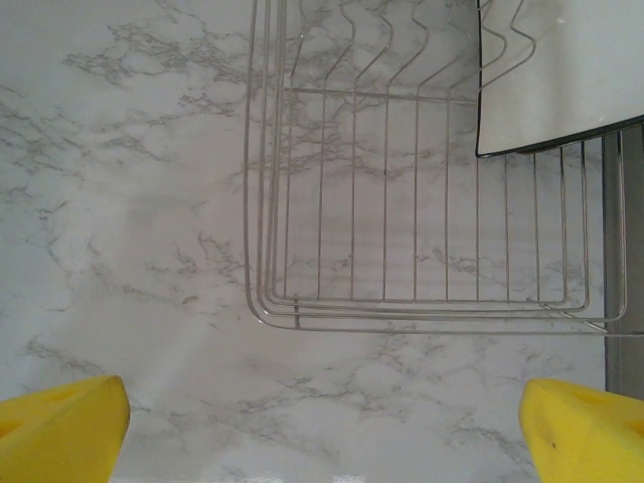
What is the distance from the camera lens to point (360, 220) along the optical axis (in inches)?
15.38

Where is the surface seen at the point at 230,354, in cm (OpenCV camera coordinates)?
(-8.5, 10.3, 37.0)

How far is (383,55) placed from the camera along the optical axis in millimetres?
406

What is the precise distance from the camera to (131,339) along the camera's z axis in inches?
14.31

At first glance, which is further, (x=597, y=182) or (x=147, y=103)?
(x=597, y=182)

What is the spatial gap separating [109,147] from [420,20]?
1.114ft

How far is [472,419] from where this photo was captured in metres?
0.385

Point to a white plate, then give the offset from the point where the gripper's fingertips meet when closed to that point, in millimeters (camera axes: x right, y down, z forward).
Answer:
(553, 70), offset (179, -171, 210)

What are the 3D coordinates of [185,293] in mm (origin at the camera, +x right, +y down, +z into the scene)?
(-128, 46, 371)

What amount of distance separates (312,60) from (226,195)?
0.532 feet

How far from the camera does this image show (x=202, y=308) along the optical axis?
0.371 meters

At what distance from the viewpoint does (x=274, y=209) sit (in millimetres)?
385

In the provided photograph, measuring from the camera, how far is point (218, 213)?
38.0 centimetres

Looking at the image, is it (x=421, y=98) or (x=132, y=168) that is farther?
(x=421, y=98)

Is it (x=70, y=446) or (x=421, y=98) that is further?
(x=421, y=98)

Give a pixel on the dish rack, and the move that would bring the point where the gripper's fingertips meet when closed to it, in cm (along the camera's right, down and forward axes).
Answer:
(423, 303), offset (9.9, 2.2, 29.6)

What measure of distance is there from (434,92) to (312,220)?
18.5cm

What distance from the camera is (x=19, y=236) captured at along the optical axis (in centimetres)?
36.2

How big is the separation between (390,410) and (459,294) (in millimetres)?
131
